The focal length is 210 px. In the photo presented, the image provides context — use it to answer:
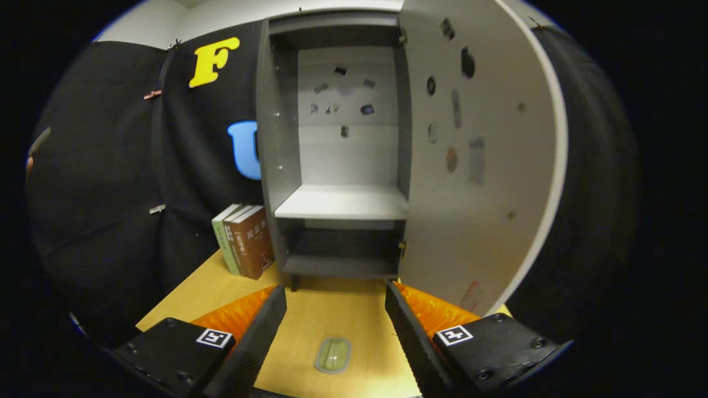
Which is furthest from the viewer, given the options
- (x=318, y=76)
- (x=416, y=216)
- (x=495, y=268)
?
(x=318, y=76)

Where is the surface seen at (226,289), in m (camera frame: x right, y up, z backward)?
(-0.400, -0.335, -0.530)

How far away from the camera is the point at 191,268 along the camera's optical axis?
2.549 feet

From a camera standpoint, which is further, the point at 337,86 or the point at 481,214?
the point at 337,86

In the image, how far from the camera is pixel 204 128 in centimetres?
70.5

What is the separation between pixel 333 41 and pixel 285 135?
16.03 inches

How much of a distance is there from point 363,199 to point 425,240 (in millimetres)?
252

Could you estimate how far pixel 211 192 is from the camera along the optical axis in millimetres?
763

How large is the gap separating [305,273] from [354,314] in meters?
0.183

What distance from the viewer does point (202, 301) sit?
44.9 centimetres

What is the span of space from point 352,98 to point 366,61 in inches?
7.21

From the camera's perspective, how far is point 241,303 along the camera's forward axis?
0.347ft

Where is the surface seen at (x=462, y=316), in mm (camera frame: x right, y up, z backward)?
(63, -76, -91)

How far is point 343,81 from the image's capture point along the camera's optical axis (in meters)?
0.632

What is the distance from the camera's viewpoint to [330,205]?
0.526m

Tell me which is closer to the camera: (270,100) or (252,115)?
(270,100)

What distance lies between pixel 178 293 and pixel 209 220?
447mm

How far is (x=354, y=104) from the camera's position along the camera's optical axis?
0.660 meters

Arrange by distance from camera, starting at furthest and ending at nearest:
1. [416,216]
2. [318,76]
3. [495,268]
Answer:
1. [318,76]
2. [416,216]
3. [495,268]

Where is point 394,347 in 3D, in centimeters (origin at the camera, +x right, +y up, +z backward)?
(10.4, -38.9, -36.8)

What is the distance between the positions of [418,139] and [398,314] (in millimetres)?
352

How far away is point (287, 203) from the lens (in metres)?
0.532

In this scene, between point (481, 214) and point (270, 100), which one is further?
point (270, 100)
